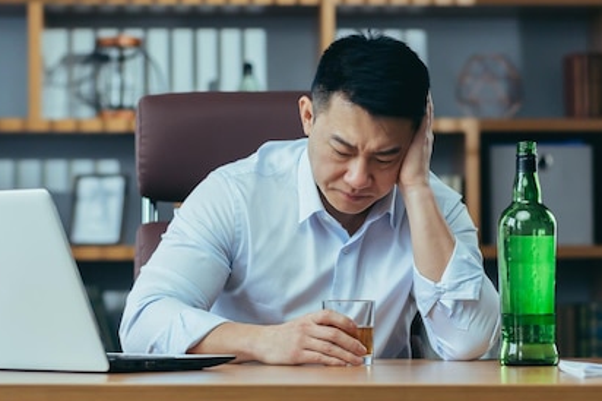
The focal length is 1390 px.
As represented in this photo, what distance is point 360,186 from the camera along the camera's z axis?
1.92m

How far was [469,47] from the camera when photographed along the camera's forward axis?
4.15 m

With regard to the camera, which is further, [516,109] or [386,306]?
[516,109]

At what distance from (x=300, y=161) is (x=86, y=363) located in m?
0.80

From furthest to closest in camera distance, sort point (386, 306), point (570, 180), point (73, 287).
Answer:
point (570, 180), point (386, 306), point (73, 287)

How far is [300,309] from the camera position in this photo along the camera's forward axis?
2070 millimetres

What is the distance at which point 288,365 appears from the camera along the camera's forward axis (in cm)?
154

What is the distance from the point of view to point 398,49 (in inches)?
75.0

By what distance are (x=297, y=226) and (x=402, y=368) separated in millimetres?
636

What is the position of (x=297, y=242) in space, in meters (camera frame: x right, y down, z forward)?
(-0.01, 0.06, 2.07)

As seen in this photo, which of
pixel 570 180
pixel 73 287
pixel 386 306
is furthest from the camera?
pixel 570 180

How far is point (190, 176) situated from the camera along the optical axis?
2.18m

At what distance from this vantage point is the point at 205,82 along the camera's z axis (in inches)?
161

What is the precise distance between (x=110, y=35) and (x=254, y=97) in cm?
197

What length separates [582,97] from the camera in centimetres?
397

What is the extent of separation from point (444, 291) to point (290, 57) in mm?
2278

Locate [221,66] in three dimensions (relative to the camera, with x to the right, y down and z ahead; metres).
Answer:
(-0.24, -0.40, 4.09)

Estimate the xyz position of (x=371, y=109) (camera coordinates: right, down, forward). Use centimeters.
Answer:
(10, -12, 189)

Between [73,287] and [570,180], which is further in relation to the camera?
[570,180]

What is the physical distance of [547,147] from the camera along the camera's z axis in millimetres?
3894

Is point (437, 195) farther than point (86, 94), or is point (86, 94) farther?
point (86, 94)

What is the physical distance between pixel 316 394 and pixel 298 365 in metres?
0.37

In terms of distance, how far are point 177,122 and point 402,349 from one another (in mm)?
492
